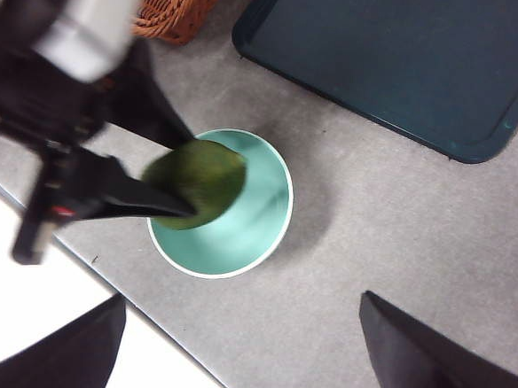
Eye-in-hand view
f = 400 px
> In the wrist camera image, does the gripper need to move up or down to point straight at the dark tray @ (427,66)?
up
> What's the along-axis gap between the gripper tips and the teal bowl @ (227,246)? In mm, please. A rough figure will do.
208 mm
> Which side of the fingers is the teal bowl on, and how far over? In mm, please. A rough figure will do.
left 14 mm
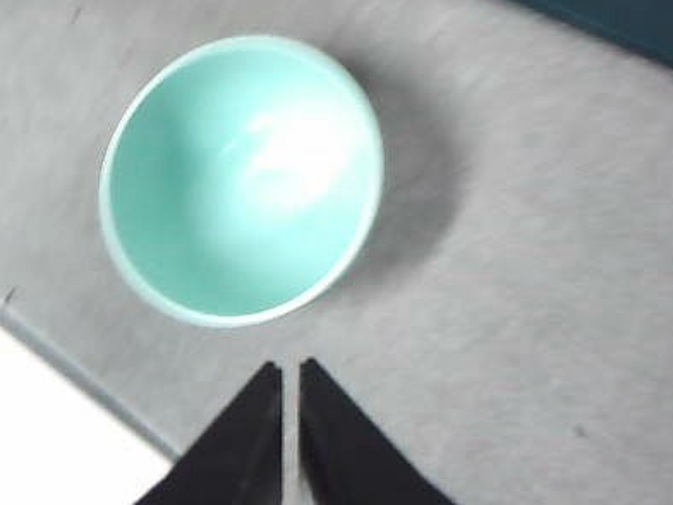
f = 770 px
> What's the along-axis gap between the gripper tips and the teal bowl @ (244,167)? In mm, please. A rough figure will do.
249 mm
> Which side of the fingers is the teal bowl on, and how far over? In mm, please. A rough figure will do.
left 21 mm
